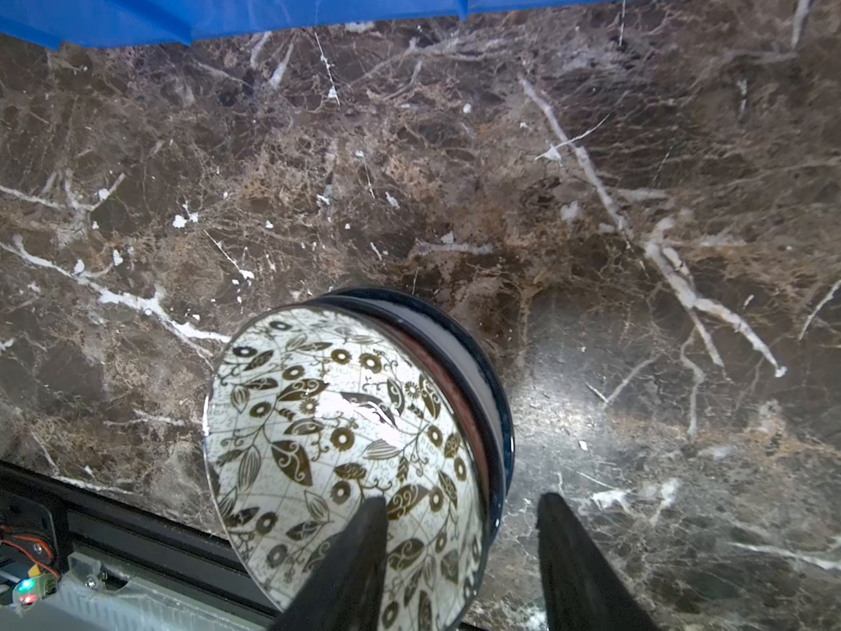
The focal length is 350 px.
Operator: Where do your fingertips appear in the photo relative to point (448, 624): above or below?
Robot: above
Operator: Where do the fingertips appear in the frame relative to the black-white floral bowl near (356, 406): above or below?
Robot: below
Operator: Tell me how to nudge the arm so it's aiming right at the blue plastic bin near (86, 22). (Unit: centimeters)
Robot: left 19.1cm and up 13.0cm
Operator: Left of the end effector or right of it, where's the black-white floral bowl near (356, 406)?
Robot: left
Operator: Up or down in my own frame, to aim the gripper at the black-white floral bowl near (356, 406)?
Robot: down
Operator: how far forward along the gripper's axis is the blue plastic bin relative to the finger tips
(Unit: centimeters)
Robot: 16.4cm
